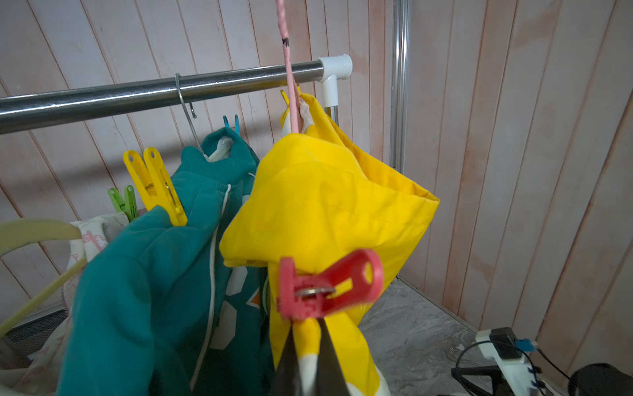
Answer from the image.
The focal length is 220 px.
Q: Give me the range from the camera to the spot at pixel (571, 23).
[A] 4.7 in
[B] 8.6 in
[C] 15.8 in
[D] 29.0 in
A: [C] 15.8 in
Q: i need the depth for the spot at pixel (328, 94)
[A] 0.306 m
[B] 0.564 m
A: [A] 0.306 m
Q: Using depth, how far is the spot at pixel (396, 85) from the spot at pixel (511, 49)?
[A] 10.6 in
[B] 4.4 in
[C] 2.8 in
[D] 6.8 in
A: [A] 10.6 in
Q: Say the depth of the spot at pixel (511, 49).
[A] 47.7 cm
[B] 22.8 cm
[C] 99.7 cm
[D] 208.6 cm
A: [A] 47.7 cm
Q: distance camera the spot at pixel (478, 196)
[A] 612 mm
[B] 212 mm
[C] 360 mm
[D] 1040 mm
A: [A] 612 mm
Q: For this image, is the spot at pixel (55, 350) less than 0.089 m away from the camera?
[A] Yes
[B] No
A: [B] No
